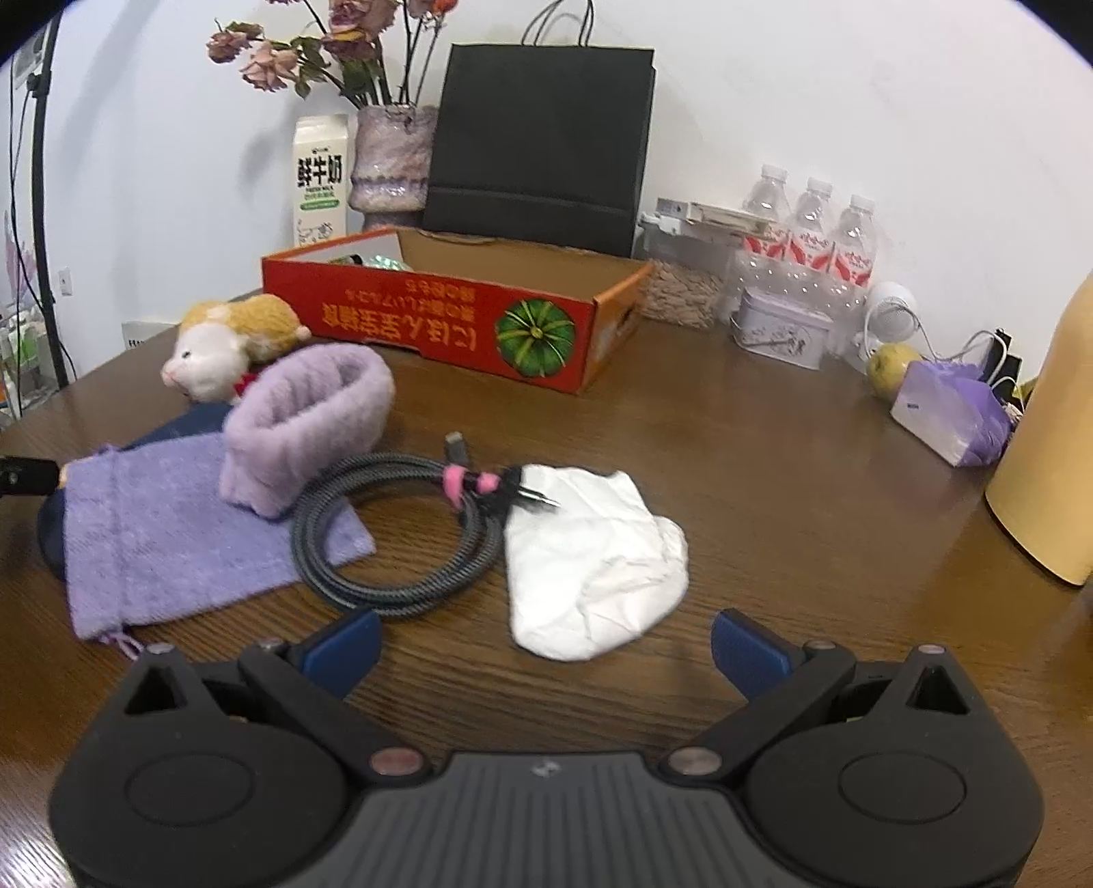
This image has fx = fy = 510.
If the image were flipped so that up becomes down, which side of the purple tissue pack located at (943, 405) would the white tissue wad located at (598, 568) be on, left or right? left
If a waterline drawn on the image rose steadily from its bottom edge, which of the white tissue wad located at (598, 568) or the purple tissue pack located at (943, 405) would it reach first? the white tissue wad
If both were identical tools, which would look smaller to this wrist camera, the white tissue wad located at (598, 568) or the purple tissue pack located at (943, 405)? the purple tissue pack
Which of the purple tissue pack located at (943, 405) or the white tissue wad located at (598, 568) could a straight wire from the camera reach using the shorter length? the white tissue wad
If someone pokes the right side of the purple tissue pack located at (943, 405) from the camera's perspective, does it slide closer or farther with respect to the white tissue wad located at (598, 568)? closer
